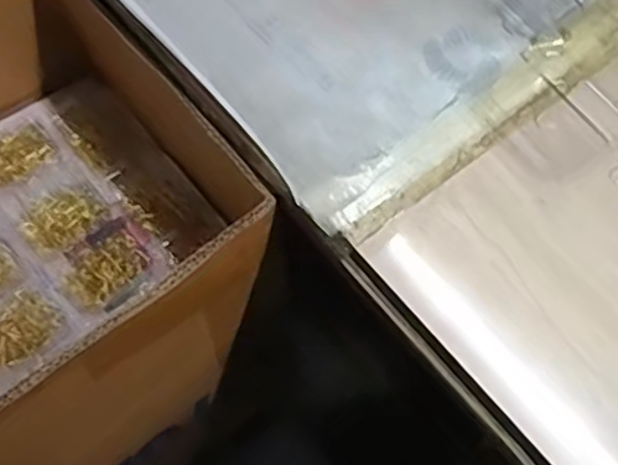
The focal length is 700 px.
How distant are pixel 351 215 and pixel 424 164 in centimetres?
6.1

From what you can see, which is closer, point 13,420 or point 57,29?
point 13,420

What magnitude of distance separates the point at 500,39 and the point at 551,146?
0.301 ft

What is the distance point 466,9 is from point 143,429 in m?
0.435

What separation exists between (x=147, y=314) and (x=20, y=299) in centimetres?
19.7

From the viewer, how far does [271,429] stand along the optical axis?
27.67 inches

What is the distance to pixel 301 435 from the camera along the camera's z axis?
70.4 cm

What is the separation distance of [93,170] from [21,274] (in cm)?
11.5

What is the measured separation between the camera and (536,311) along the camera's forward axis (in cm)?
40.8

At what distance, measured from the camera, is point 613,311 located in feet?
1.311

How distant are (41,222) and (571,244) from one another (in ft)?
1.441

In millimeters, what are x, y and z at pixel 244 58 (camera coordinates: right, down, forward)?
(-44, -120, 496)

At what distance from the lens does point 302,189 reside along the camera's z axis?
17.80 inches

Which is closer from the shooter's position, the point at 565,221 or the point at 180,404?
the point at 565,221

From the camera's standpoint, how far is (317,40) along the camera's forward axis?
0.497 meters

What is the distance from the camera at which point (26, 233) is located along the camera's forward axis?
0.612 m

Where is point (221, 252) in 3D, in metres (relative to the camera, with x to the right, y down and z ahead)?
(-0.056, 0.013, 0.451)

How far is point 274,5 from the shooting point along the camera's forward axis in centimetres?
51.2

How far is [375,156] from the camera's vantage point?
0.458 m

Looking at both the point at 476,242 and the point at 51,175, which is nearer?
the point at 476,242

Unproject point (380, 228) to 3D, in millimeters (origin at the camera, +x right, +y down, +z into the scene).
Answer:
(46, -2, 436)

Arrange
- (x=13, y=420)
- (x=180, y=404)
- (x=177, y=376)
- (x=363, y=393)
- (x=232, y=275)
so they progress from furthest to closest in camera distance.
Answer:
(x=363, y=393)
(x=180, y=404)
(x=177, y=376)
(x=232, y=275)
(x=13, y=420)

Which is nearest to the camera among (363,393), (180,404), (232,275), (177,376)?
(232,275)
